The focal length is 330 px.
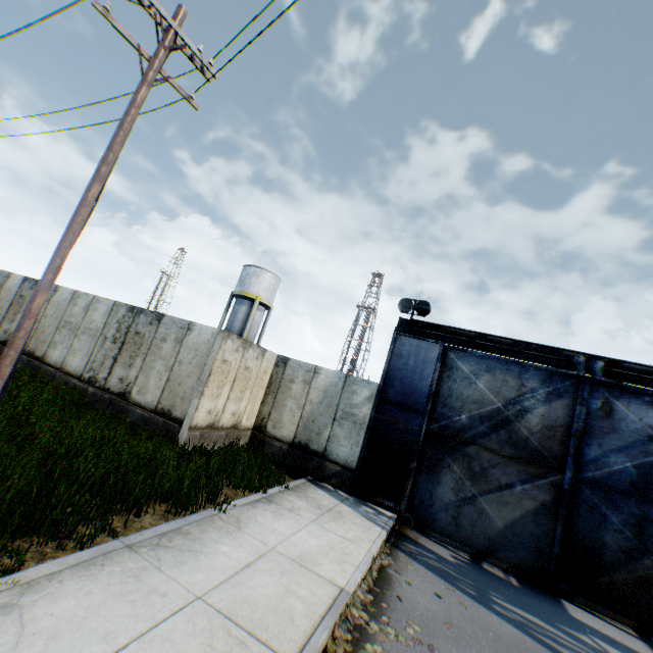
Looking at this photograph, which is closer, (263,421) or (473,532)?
(473,532)

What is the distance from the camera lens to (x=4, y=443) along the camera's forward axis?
584cm

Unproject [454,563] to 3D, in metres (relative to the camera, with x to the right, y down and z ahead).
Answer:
(3.16, 5.85, 8.05)

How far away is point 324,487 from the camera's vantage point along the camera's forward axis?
1027 cm

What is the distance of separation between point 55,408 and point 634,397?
15801mm

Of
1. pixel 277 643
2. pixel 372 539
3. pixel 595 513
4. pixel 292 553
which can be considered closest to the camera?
pixel 277 643

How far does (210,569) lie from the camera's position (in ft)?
15.0

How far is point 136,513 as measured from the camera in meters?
5.56

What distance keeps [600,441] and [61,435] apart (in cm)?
1317

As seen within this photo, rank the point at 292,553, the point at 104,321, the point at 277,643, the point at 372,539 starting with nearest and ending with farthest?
1. the point at 277,643
2. the point at 292,553
3. the point at 372,539
4. the point at 104,321

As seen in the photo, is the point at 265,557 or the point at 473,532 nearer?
the point at 265,557

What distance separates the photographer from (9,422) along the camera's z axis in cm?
712

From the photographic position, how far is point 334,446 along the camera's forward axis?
1096 centimetres

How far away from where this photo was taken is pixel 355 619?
4.80 m

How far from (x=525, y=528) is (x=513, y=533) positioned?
35cm

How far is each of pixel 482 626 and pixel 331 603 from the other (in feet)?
10.2

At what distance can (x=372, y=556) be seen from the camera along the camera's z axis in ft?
21.6

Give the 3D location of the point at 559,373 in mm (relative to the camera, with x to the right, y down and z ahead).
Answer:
(6806, 1385, 9531)

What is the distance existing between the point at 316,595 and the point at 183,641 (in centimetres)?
207

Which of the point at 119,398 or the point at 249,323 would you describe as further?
the point at 249,323

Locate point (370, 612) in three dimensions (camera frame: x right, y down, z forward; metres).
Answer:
(0.69, 4.46, 5.09)

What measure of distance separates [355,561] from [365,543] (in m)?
1.05

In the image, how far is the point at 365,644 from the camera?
438cm
